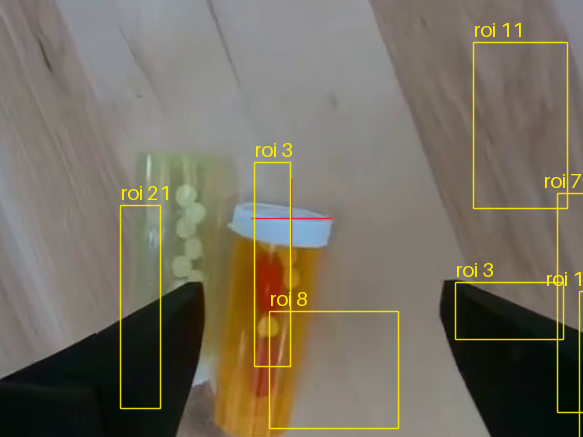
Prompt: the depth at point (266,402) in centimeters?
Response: 11.9 cm

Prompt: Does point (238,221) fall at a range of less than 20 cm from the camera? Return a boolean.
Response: true

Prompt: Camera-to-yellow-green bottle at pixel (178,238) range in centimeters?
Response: 13.3 cm

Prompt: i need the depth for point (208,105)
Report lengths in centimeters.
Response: 12.9 cm

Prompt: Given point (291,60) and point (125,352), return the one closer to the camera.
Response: point (125,352)

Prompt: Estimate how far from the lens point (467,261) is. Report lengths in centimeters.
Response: 12.4 cm

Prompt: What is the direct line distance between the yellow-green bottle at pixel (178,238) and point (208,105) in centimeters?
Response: 4.2 cm

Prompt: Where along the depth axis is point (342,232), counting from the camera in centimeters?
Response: 12.7 cm

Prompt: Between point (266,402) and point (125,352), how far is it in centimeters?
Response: 6.3 cm

